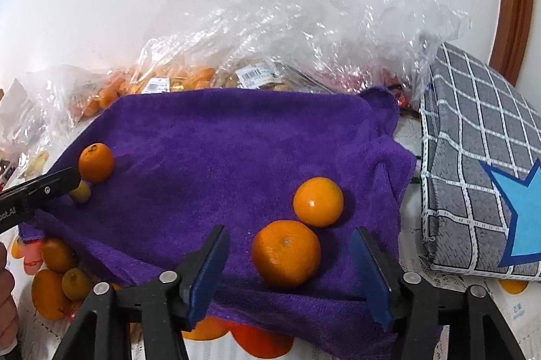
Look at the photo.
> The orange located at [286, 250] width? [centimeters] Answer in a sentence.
The orange located at [286, 250] measures 3.8cm across.
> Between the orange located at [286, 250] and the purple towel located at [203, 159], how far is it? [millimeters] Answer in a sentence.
The distance from the purple towel located at [203, 159] to the orange located at [286, 250] is 135mm.
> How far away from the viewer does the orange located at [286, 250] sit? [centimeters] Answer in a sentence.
The orange located at [286, 250] is at a depth of 12.4cm.
